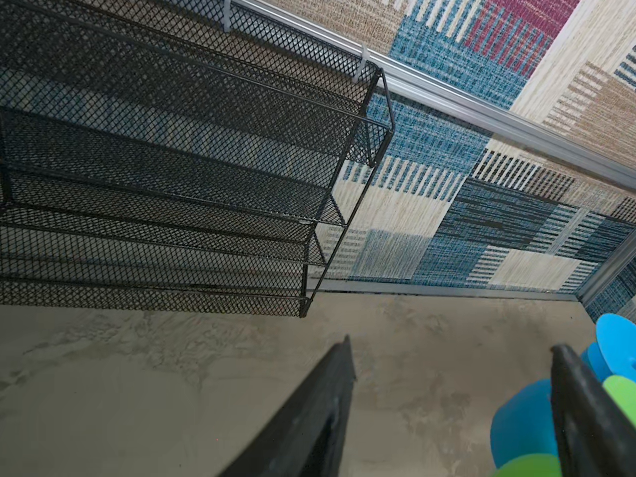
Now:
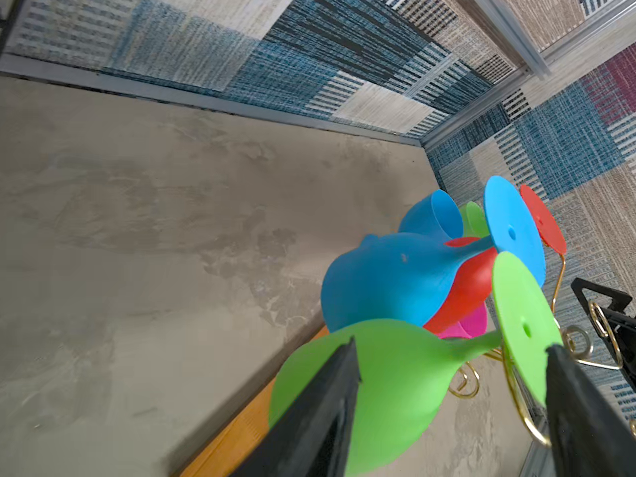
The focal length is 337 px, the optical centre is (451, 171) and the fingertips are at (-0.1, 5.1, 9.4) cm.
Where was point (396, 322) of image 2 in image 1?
[540, 455]
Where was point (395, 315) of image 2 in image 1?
[540, 451]
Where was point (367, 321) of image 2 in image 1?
[520, 457]
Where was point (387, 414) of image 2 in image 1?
out of view
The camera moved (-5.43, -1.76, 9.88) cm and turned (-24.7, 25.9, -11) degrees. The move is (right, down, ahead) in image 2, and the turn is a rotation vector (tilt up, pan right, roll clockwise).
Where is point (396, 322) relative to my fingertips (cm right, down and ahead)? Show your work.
Same point in image 1: (540, 455)
Lens distortion: small, but non-square pixels can throw off triangulation
Estimated depth ≈ 21.7 cm
Right of the camera ≈ -3.5 cm
Down from the camera ≈ 9.1 cm
Offset = (right, down, depth) - fingertips = (-3.5, 9.1, 21.7) - (-0.1, 5.1, 9.4) = (-3.4, 4.0, 12.3) cm
Between the fingers? no
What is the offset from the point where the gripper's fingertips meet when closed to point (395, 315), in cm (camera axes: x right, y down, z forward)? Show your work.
Same point in image 1: (540, 451)
Lens distortion: small, but non-square pixels can throw off triangulation
Estimated depth ≈ 24.2 cm
Right of the camera ≈ -4.0 cm
Down from the camera ≈ 9.7 cm
Offset = (right, down, depth) - fingertips = (-4.0, 9.7, 24.2) - (-0.1, 5.1, 9.4) = (-3.9, 4.6, 14.8) cm
Between the fingers? no
